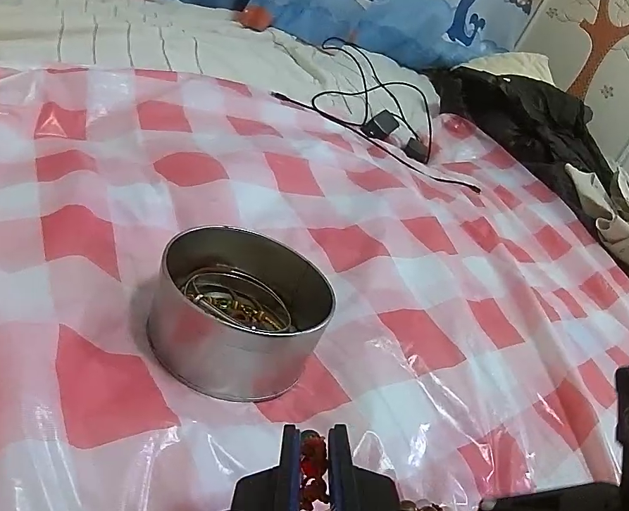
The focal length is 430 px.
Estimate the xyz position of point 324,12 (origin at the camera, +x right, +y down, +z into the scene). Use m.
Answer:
(0.023, -0.548, 0.863)

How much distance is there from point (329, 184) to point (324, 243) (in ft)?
0.384

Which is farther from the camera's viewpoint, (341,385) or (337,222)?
(337,222)

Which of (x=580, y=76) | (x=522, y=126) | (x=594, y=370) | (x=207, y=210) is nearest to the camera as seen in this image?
(x=207, y=210)

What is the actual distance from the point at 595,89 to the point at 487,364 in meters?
1.531

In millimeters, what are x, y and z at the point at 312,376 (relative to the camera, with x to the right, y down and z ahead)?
(-1, 72, 253)

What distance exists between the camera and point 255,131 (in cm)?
48.8

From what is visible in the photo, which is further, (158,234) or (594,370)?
(594,370)

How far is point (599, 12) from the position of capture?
4.036 feet

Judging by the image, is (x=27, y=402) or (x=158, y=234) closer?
(x=27, y=402)

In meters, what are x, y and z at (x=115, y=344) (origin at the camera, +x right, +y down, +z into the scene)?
(-0.101, 0.042, 0.200)

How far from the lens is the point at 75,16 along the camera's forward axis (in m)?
0.548

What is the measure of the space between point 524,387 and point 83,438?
0.318 metres

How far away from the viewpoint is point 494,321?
370 mm

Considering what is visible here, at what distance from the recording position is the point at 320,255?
34.7 cm

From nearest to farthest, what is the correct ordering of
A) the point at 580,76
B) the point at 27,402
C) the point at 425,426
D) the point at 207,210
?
the point at 27,402
the point at 425,426
the point at 207,210
the point at 580,76

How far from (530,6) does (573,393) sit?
55.63 inches

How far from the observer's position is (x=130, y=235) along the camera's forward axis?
0.272 m

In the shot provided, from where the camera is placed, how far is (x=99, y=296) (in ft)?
0.684

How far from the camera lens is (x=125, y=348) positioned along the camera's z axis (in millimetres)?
204

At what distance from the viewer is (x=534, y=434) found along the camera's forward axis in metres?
0.278

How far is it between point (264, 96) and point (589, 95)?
1371mm
